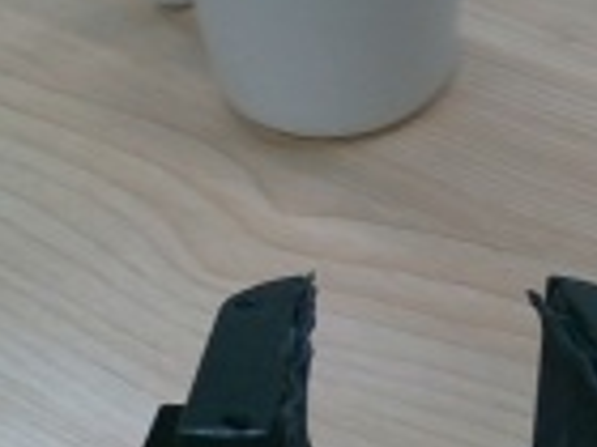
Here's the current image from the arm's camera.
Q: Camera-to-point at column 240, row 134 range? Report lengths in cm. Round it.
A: 26
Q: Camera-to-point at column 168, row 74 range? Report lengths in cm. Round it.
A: 28
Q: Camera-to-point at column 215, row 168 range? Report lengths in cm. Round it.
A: 25
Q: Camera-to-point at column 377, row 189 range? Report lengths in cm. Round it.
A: 24
